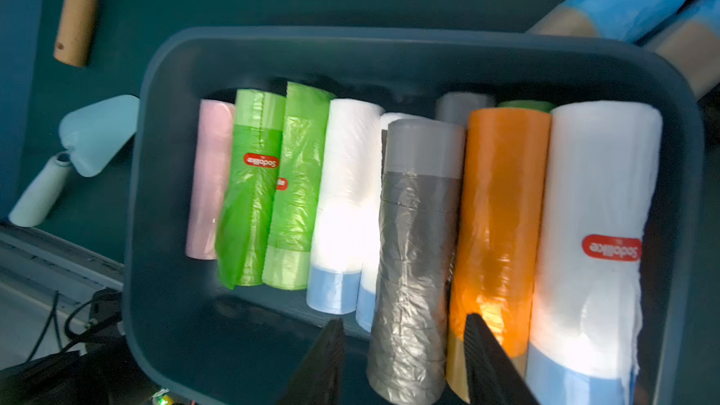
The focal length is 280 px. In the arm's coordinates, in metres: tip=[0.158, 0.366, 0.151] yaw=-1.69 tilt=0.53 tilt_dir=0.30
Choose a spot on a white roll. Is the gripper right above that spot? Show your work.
White roll: at (353, 141)
Where the gripper would land: (425, 284)
Gap right in the image ≈ -0.058 m
Gap up in the image ≈ 0.081 m
Image right, in the arm's axes = (cos(yaw), sin(yaw)) = (cos(-1.69), sin(-1.69)) = (-0.119, -0.993)
Image up, in the arm's axes = (-sin(yaw), cos(yaw)) = (0.993, -0.119)
Move = gap right · image right + gap up · image up = -0.058 · (-0.119, -0.993) + 0.081 · (0.993, -0.119) = (0.087, 0.048) m
New position = tip + move = (0.158, 0.366) + (0.087, 0.048) = (0.245, 0.414) m
Length of the move = √(0.087² + 0.048²) = 0.099 m
Lined up (within 0.02 m)? 0.099 ≥ 0.02, so no
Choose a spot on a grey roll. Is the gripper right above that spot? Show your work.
Grey roll: at (424, 157)
Where the gripper would land: (425, 284)
Gap right in the image ≈ -0.002 m
Gap up in the image ≈ 0.065 m
Image right, in the arm's axes = (cos(yaw), sin(yaw)) = (cos(-1.69), sin(-1.69)) = (-0.119, -0.993)
Image up, in the arm's axes = (-sin(yaw), cos(yaw)) = (0.993, -0.119)
Move = gap right · image right + gap up · image up = -0.002 · (-0.119, -0.993) + 0.065 · (0.993, -0.119) = (0.065, -0.006) m
New position = tip + move = (0.158, 0.366) + (0.065, -0.006) = (0.223, 0.360) m
Length of the move = √(0.065² + (-0.006)²) = 0.065 m
Lined up (within 0.02 m)? 0.065 ≥ 0.02, so no
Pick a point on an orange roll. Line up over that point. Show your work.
Orange roll: at (508, 133)
Where the gripper would land: (425, 284)
Gap right in the image ≈ 0.043 m
Gap up in the image ≈ 0.078 m
Image right, in the arm's axes = (cos(yaw), sin(yaw)) = (cos(-1.69), sin(-1.69)) = (-0.119, -0.993)
Image up, in the arm's axes = (-sin(yaw), cos(yaw)) = (0.993, -0.119)
Move = gap right · image right + gap up · image up = 0.043 · (-0.119, -0.993) + 0.078 · (0.993, -0.119) = (0.072, -0.052) m
New position = tip + move = (0.158, 0.366) + (0.072, -0.052) = (0.230, 0.314) m
Length of the move = √(0.072² + (-0.052)²) = 0.089 m
Lined up before moving (within 0.02 m)? 0.089 ≥ 0.02, so no
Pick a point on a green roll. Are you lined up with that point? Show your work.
Green roll: at (260, 107)
Where the gripper would land: (425, 284)
Gap right in the image ≈ -0.134 m
Gap up in the image ≈ 0.107 m
Image right, in the arm's axes = (cos(yaw), sin(yaw)) = (cos(-1.69), sin(-1.69)) = (-0.119, -0.993)
Image up, in the arm's axes = (-sin(yaw), cos(yaw)) = (0.993, -0.119)
Move = gap right · image right + gap up · image up = -0.134 · (-0.119, -0.993) + 0.107 · (0.993, -0.119) = (0.122, 0.120) m
New position = tip + move = (0.158, 0.366) + (0.122, 0.120) = (0.280, 0.486) m
Length of the move = √(0.122² + 0.120²) = 0.171 m
Lined up (within 0.02 m)? 0.171 ≥ 0.02, so no
